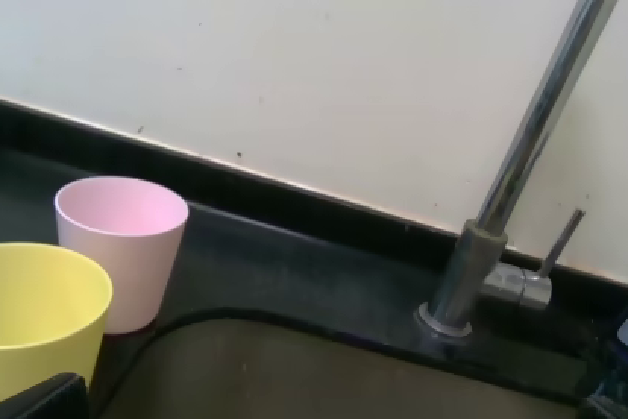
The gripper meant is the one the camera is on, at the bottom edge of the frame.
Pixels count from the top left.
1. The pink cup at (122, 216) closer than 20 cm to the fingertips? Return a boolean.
False
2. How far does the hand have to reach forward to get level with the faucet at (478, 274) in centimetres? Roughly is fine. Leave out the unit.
29
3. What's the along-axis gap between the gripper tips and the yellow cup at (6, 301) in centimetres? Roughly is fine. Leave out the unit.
13
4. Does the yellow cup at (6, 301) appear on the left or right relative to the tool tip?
left
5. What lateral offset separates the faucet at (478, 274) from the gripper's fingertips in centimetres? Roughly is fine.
right 12
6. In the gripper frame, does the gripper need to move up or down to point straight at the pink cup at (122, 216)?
down
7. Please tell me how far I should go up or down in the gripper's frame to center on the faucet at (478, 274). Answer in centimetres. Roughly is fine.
down 15
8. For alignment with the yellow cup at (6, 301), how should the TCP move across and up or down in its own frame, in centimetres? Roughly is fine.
left 17, down 7
